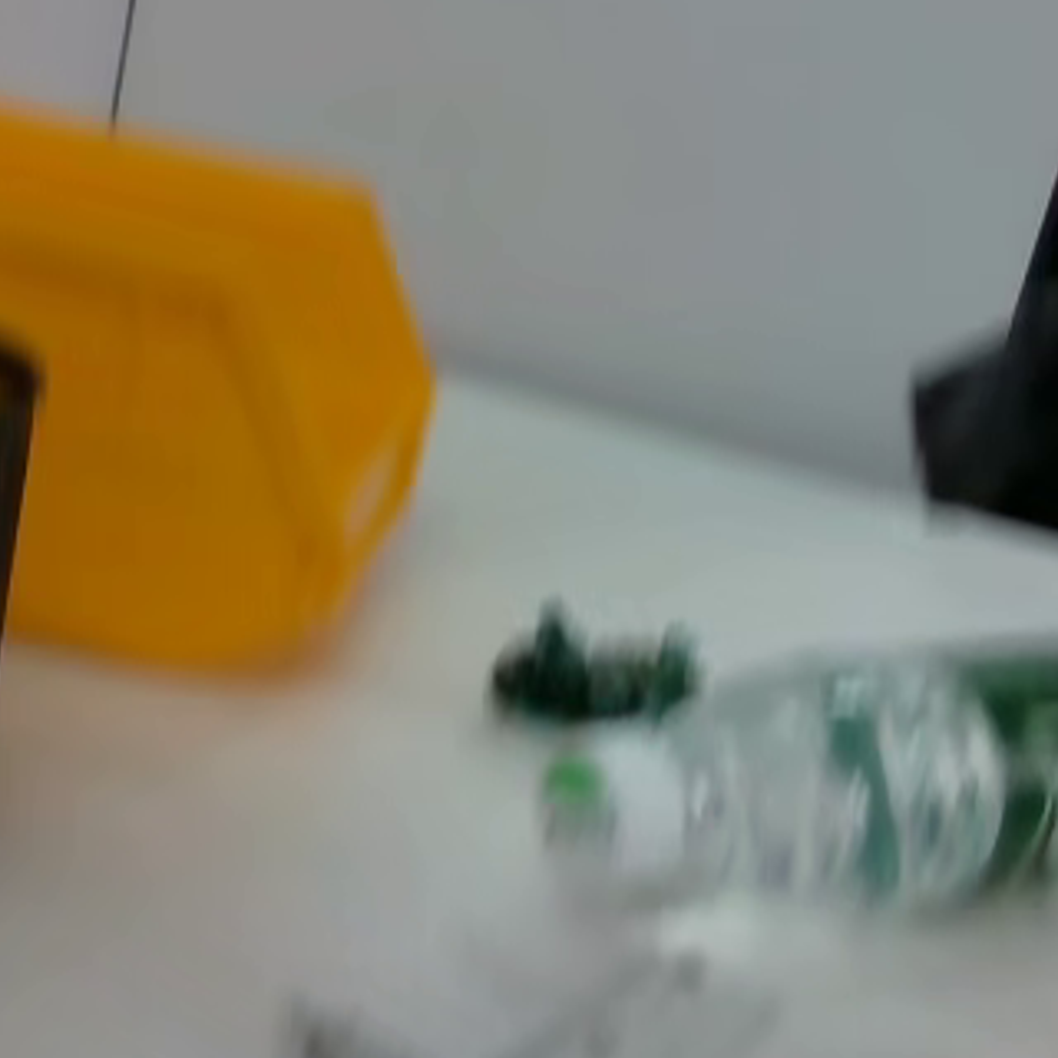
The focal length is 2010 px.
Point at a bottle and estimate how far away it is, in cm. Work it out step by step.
Position in the image: (934, 778)
Endpoints: (865, 656), (882, 907)
Span in pixels = √((882 − 865)² + (907 − 656)²) = 252 px
Physical span ≈ 5.7 cm
Depth = focal length × physical span / span in pixels = 2010 × 5.7 / 252 = 45.5 cm
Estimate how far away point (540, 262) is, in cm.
87.7
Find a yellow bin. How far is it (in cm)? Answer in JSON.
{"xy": [206, 302], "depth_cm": 47.9}
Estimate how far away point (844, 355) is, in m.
0.846
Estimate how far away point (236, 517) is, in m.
0.500
